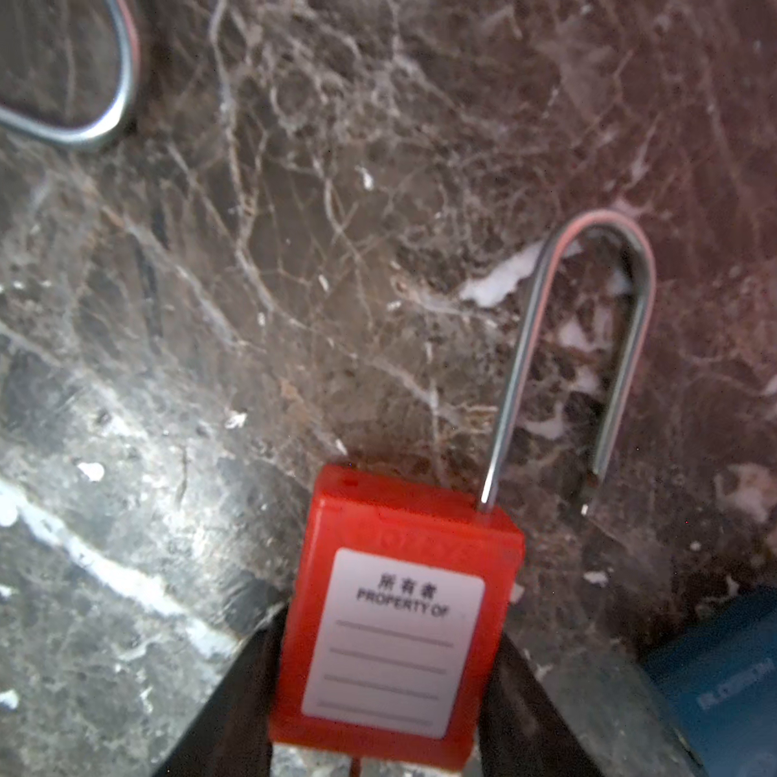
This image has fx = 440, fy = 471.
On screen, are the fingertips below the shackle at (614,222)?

Yes.

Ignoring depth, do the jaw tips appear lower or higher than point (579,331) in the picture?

The jaw tips are lower in the picture.

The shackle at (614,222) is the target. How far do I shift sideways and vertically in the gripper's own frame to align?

The sideways and vertical offset from the gripper's axis to the shackle at (614,222) is 5.0 centimeters to the right and 7.8 centimeters up.

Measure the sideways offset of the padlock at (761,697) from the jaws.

For the fingers to line up with the padlock at (761,697), the hand should shift 8.3 centimeters to the right.

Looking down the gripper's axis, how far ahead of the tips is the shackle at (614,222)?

Moving straight along its axis, the tool tip reaches the level of the shackle at (614,222) after 3.1 centimeters.

